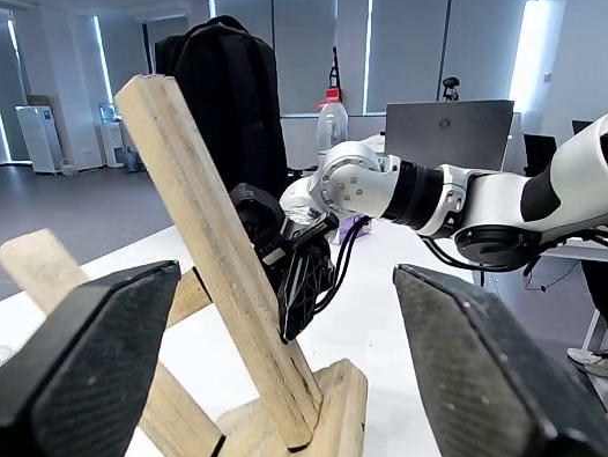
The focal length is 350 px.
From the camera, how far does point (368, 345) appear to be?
0.422m

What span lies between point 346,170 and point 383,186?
3.8 cm

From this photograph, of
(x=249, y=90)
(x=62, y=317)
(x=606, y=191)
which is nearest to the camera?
(x=62, y=317)

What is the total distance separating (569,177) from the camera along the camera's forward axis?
0.279 metres

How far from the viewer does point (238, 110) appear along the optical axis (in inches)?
28.81

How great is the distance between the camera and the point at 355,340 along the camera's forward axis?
1.407 ft

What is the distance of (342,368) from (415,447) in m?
0.088

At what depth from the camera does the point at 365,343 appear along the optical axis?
1.400 ft

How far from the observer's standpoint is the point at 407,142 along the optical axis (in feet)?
3.335

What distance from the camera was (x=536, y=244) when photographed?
1.031 ft

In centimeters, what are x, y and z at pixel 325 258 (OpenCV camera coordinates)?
(2.0, 2.8, 32.0)

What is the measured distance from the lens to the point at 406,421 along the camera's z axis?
0.309 m

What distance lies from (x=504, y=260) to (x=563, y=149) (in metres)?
0.101

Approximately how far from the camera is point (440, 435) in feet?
0.234

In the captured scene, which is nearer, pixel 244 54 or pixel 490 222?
pixel 490 222

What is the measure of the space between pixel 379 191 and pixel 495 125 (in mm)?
785

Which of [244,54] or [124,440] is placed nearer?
[124,440]

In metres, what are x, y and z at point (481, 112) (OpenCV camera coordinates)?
(0.462, -0.299, 0.955)

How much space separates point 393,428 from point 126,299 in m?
0.307

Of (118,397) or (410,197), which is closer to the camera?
(118,397)

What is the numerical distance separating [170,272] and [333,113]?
31.20 inches

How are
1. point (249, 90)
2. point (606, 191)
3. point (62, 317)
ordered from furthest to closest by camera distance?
1. point (249, 90)
2. point (606, 191)
3. point (62, 317)

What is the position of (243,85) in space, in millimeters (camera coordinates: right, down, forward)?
(-123, -288, 730)
